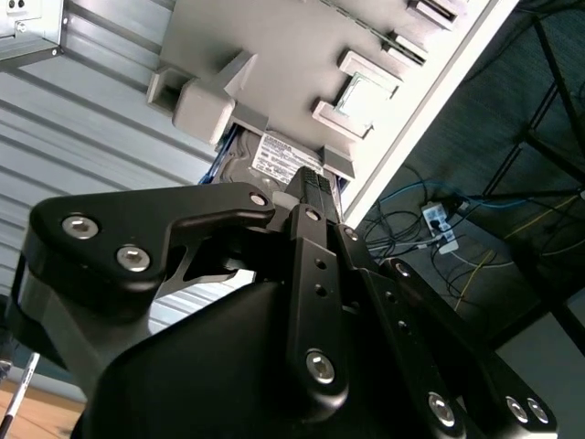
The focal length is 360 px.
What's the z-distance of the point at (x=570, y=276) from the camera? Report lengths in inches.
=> 55.4 in
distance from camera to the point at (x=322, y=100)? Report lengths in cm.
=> 32.9 cm
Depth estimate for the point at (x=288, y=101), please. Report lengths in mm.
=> 332 mm
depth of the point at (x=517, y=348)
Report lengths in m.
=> 1.515 m
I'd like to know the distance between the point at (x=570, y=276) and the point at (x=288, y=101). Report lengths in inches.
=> 62.1 in
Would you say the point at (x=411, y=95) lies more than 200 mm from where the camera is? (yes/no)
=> Yes
